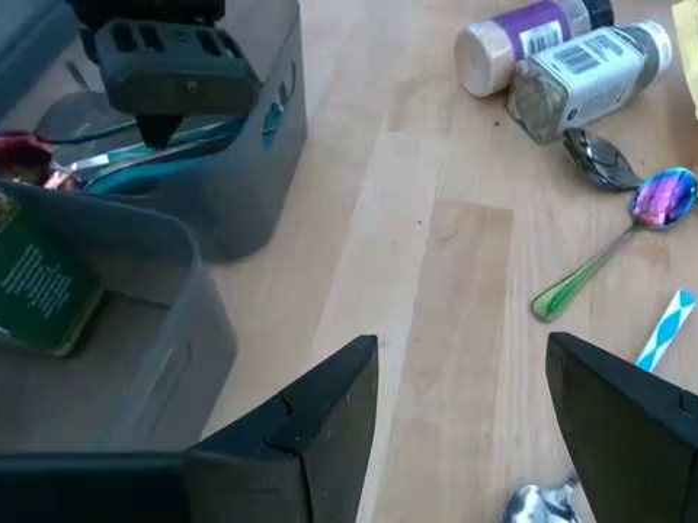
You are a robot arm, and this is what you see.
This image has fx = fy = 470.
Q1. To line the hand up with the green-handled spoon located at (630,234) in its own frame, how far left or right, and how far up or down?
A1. It's 11.7 cm right and 2.2 cm down in the gripper's frame.

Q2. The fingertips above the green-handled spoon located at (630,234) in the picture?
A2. No.

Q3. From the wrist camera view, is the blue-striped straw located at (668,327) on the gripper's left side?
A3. no

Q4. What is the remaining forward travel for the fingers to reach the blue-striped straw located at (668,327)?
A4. 12.0 cm more.

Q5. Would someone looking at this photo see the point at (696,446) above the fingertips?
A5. No.

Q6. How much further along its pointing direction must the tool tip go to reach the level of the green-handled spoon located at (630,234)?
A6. That'd be 17.2 cm.

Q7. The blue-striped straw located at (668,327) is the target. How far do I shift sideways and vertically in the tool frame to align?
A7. In the tool frame, pointing the fingers straight at the blue-striped straw located at (668,327) calls for a shift of 12.0 cm right and 5.7 cm down.

